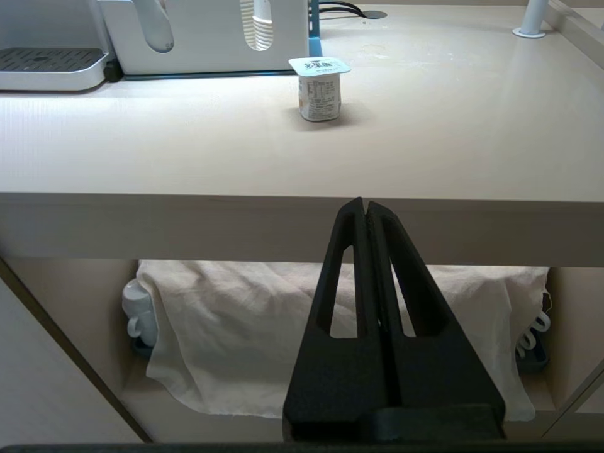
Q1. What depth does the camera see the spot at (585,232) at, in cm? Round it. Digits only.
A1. 40

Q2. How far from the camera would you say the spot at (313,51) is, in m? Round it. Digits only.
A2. 0.68

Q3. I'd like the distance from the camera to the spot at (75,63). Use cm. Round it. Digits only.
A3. 61

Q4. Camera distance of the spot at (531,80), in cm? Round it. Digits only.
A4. 57

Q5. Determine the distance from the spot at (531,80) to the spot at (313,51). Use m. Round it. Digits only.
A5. 0.34

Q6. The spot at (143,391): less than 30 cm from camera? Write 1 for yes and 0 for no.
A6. 0

